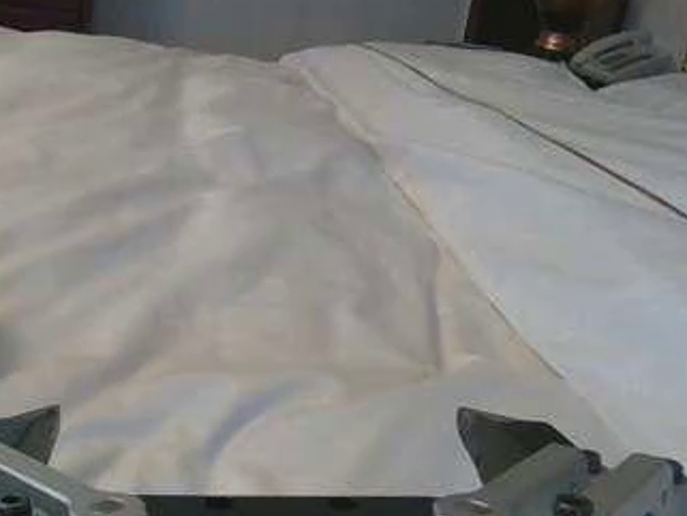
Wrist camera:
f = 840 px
**How much farther from the viewer is the spot at <666, 95> than the spot at <110, 433>?**
118.8 cm.

**Between the spot at <619, 401> and the spot at <110, 24>, how far is it?**
317.3 cm.

**Tell me the distance from the viewpoint to the spot at <110, 24>.**
329.7 cm.

**Relative to the spot at <619, 401>, how far back does the spot at <386, 13> sit?**
303.0 cm.

**Give the depth of the spot at <377, 275> relative to the camera.**
65.7 cm.

